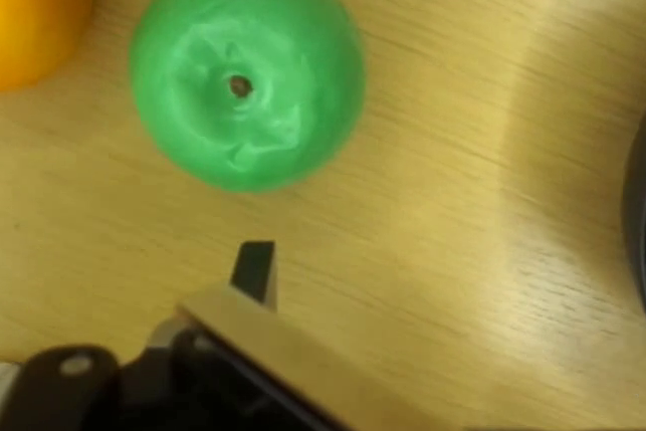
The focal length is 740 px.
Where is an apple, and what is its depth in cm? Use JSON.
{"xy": [246, 61], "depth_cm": 21.6}
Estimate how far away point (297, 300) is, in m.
0.312
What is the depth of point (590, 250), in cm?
30.4
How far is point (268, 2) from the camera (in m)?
0.217
